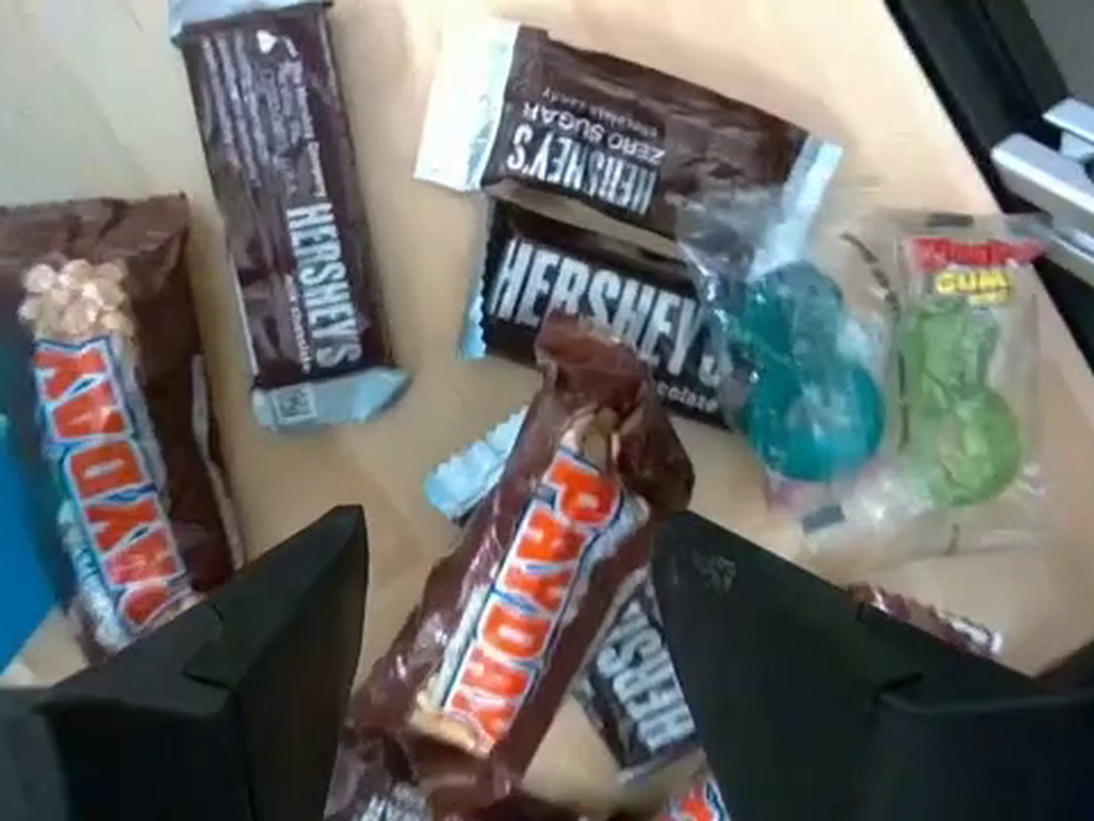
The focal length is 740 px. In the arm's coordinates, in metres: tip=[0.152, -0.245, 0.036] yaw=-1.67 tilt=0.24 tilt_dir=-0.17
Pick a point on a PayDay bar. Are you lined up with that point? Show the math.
PayDay bar: pixel (520, 568)
Going straight down, the gripper lands at: (504, 503)
Offset right in the image ≈ 0.003 m
Offset up in the image ≈ -0.012 m
Image right, in the arm's axes = (cos(yaw), sin(yaw)) = (cos(-1.67), sin(-1.67)) = (-0.099, -0.995)
Image up, in the arm's axes = (-sin(yaw), cos(yaw)) = (0.995, -0.099)
Move = offset right * image right + offset up * image up = 0.003 * (-0.099, -0.995) + (-0.012) * (0.995, -0.099) = (-0.012, -0.002) m
Target = tip + move = (0.152, -0.245) + (-0.012, -0.002) = (0.140, -0.247) m
Distance to move = sqrt((-0.012)^2 + (-0.002)^2) = 0.012 m
Lined up (within 0.02 m)? 0.012 < 0.02, so yes
